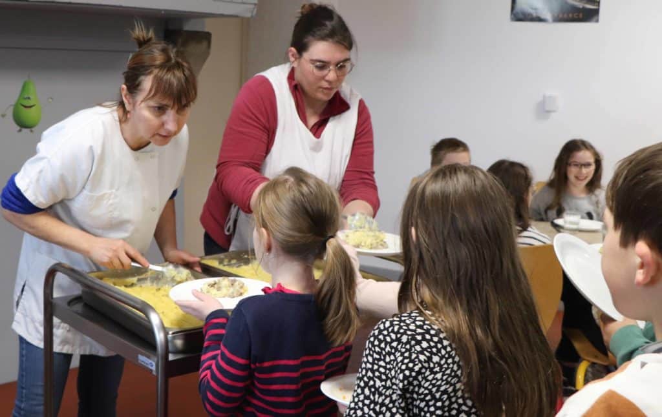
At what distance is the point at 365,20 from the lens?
16.6ft

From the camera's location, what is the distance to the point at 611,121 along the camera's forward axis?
183 inches

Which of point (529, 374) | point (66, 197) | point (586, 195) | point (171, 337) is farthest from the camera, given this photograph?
point (586, 195)

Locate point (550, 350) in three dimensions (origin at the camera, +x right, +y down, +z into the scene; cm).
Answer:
(40, 26, 140)

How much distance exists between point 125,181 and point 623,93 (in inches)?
138

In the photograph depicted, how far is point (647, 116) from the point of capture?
4.57 metres

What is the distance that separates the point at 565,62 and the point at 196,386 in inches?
115

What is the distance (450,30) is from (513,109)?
642mm

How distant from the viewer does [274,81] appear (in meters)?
2.36

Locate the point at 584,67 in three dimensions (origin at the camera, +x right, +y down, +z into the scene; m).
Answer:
(1.53, -0.85, 4.66)

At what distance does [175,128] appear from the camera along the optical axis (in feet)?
6.38

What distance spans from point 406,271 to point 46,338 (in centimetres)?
107

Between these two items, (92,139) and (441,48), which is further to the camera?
(441,48)

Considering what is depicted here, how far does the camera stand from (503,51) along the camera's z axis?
481 cm

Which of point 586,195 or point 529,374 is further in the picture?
point 586,195

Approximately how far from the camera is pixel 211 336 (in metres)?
1.55

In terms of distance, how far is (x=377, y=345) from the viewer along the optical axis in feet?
4.16

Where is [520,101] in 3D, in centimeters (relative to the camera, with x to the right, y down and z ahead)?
(118, -67, 481)

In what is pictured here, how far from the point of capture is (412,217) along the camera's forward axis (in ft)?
4.46

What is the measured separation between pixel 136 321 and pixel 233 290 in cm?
23

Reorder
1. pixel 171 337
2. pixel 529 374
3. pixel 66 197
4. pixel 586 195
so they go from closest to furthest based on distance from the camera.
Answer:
pixel 529 374, pixel 171 337, pixel 66 197, pixel 586 195

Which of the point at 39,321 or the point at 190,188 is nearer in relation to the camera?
the point at 39,321

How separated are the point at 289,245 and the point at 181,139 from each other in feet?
2.53
